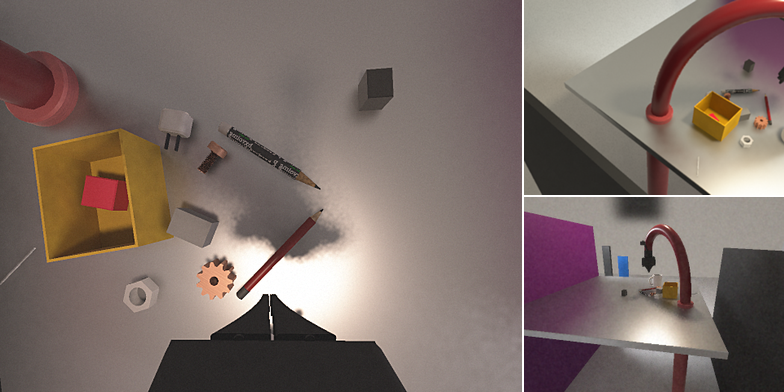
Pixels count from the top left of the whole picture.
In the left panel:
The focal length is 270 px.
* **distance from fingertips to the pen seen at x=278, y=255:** 4.7 in.
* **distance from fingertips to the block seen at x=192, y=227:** 5.5 in.
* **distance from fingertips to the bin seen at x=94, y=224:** 10.0 in.
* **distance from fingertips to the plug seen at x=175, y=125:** 8.5 in.
